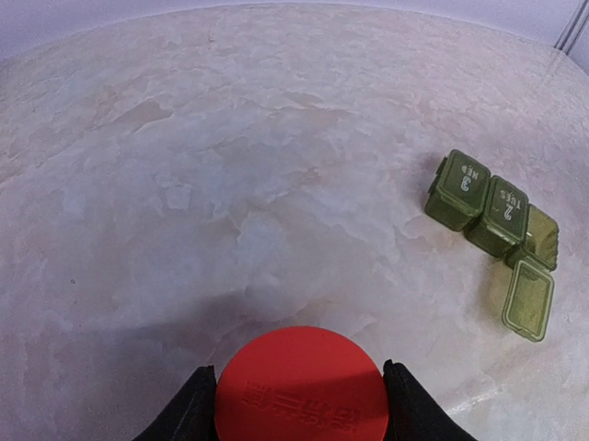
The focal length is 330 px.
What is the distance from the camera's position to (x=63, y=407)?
0.100m

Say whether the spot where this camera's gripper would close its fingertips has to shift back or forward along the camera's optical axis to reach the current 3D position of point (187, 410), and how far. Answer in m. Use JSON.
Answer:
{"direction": "back", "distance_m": 0.027}

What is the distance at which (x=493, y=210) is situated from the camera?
0.497 ft

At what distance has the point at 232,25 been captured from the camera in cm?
27.8

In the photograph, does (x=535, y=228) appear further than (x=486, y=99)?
No

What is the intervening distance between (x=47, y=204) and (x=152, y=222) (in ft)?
0.242

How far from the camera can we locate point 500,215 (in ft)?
0.493

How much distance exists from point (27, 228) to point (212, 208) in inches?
4.48

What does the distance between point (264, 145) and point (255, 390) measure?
14.3 cm

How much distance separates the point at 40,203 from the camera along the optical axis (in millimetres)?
152

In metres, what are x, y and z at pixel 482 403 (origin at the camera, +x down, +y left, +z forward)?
(0.087, -0.089, 0.120)

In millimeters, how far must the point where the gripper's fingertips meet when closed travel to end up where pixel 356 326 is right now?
51

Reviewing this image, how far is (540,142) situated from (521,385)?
0.743 ft

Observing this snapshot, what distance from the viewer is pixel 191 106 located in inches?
8.03

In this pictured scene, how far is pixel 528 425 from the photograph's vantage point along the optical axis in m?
0.112

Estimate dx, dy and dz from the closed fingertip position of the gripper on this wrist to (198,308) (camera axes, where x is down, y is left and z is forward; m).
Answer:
(-0.013, 0.044, 0.040)

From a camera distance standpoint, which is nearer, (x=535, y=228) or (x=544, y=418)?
(x=544, y=418)

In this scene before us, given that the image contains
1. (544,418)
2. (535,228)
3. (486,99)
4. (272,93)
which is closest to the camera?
(544,418)

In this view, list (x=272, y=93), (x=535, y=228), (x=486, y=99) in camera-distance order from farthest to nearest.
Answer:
(x=486, y=99), (x=272, y=93), (x=535, y=228)

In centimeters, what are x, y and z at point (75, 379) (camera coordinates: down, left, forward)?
(7.0, 9.7, 10.8)

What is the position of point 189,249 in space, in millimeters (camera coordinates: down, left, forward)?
(14, 51, 149)

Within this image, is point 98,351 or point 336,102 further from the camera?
point 336,102

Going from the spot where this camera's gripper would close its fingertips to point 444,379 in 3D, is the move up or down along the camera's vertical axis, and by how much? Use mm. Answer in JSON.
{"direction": "down", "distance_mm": 22}

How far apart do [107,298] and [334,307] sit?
0.105 metres

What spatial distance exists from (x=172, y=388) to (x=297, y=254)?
84mm

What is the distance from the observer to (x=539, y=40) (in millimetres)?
491

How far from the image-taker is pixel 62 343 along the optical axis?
0.378 feet
